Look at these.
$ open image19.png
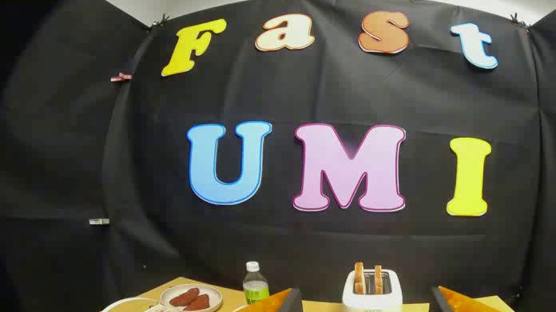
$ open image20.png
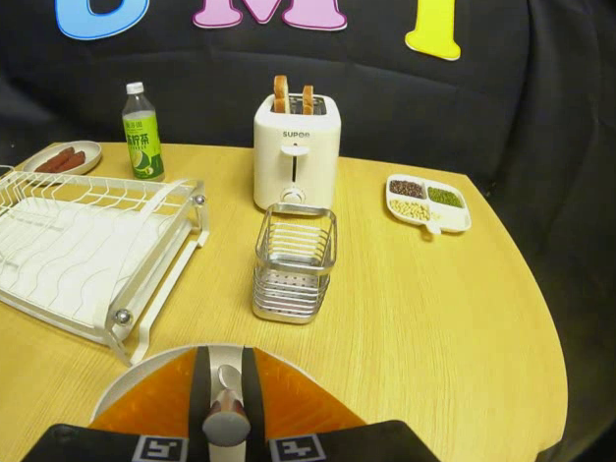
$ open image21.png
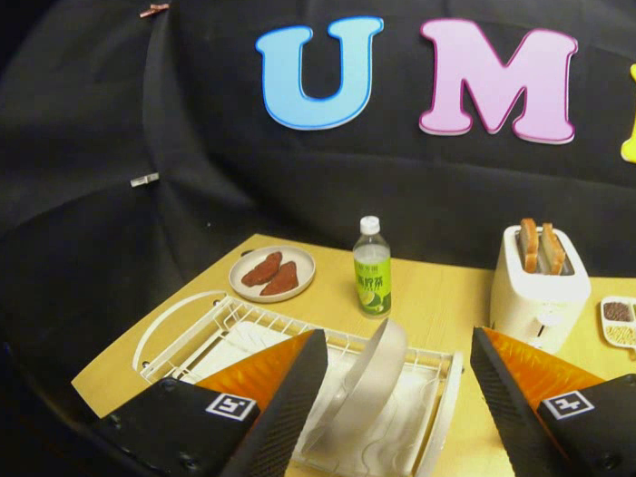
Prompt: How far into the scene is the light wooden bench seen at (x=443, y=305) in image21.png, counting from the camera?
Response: Approx. 0.514 m.

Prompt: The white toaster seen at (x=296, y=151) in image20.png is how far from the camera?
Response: Approx. 0.409 m.

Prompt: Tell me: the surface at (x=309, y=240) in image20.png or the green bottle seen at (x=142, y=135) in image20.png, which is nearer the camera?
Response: The surface at (x=309, y=240) in image20.png.

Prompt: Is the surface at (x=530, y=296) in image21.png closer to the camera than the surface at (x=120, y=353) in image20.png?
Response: No.

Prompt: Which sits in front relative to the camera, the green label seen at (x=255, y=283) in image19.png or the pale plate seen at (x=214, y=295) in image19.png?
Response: The green label.

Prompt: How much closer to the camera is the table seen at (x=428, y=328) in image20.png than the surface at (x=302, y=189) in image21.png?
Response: 0.414 m.

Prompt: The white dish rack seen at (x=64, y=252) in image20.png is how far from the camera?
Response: Approx. 0.351 m.

